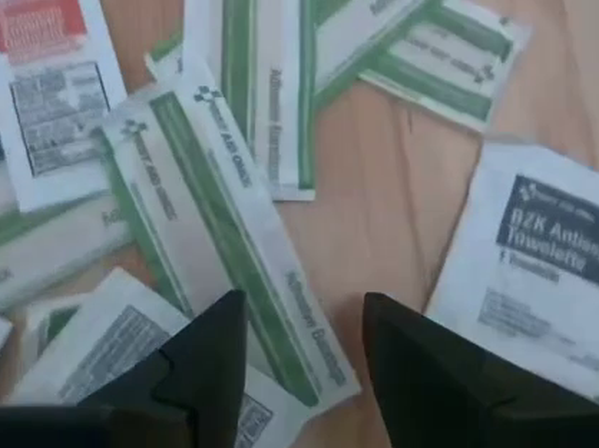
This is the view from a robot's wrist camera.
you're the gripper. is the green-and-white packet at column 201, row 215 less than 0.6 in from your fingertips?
no
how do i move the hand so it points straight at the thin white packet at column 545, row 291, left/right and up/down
Move the gripper 2.4 in right and 0.0 in up.
